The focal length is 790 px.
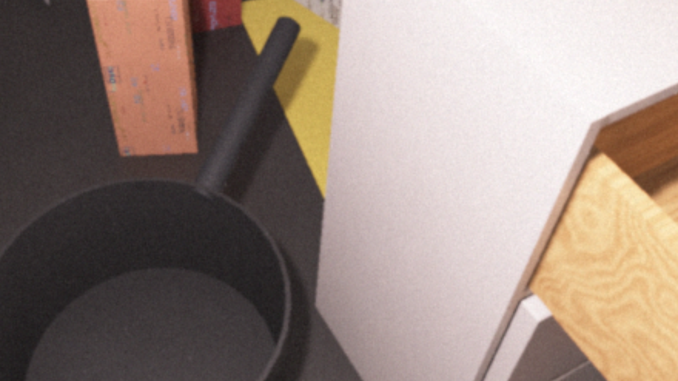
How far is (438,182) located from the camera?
385 mm

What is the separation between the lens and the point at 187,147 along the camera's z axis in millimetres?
721

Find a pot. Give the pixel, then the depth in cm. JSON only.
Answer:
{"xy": [144, 327], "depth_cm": 61.1}

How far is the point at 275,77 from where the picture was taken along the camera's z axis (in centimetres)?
61.6

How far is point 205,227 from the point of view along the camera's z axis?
594 millimetres

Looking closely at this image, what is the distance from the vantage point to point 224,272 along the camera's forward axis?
0.629 meters

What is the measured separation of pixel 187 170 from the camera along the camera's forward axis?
715 mm

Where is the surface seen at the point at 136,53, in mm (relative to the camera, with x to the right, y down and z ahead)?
(-164, -111, 624)

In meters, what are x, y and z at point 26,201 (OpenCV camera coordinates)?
(-0.275, 0.010, 0.681)

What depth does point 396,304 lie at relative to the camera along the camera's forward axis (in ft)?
1.604

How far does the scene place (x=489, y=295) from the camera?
0.384 metres
